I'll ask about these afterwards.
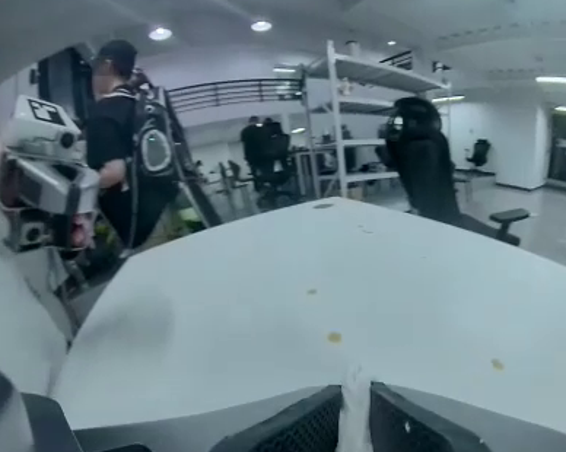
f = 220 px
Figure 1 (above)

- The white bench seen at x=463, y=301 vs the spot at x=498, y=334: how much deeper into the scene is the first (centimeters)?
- Close to 4.5 centimetres.
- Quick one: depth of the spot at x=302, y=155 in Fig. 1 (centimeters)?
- Approximately 382.9 centimetres.
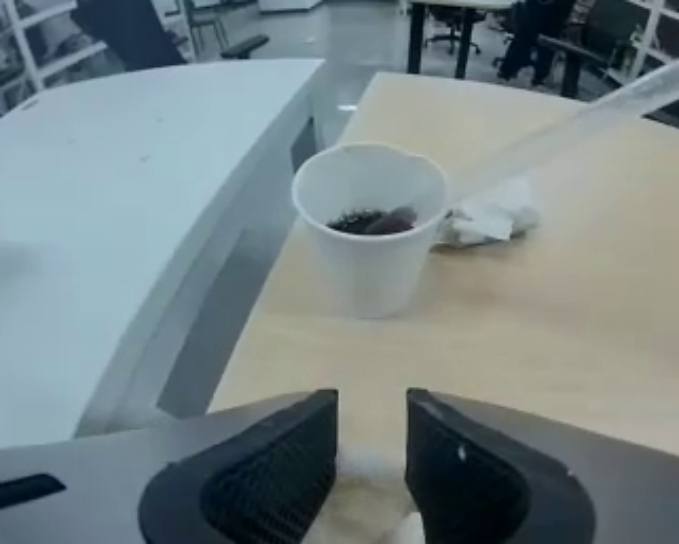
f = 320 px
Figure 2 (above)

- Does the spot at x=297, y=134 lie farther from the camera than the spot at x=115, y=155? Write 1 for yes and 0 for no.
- 1
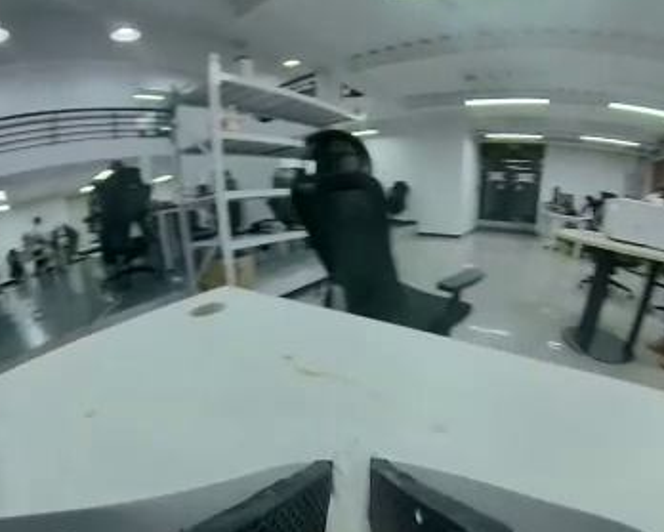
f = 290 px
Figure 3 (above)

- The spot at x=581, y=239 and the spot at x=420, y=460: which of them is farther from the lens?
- The spot at x=581, y=239 is the farther one.
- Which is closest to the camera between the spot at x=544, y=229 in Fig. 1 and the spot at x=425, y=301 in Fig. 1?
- The spot at x=425, y=301 in Fig. 1.
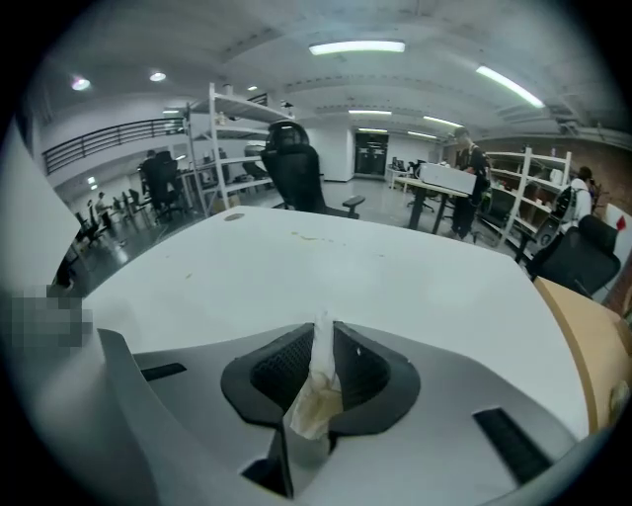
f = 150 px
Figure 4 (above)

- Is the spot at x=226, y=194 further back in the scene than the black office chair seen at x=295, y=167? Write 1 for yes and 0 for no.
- 1
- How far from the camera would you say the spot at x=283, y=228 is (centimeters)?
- The camera is 29.6 centimetres from the spot at x=283, y=228.
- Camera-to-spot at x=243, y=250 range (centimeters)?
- It's roughly 22.9 centimetres from the lens.
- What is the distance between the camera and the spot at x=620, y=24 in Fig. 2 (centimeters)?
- That's 180.4 centimetres.
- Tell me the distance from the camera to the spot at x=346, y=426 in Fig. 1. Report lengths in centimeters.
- Roughly 7.8 centimetres.
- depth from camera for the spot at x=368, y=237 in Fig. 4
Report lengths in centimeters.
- About 26.7 centimetres from the camera.
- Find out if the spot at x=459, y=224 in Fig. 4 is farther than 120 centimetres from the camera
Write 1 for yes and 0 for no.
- 1
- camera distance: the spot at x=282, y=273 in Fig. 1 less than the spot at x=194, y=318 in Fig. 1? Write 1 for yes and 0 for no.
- 0
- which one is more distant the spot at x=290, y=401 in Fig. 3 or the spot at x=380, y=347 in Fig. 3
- The spot at x=380, y=347 in Fig. 3, by depth.
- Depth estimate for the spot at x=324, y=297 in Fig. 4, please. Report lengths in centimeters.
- It's roughly 15.3 centimetres from the lens.
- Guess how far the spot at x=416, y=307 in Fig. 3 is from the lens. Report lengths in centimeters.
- Its depth is about 103.0 centimetres.
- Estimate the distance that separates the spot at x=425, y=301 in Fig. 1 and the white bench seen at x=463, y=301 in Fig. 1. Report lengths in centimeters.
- Around 3.6 centimetres, point to point.
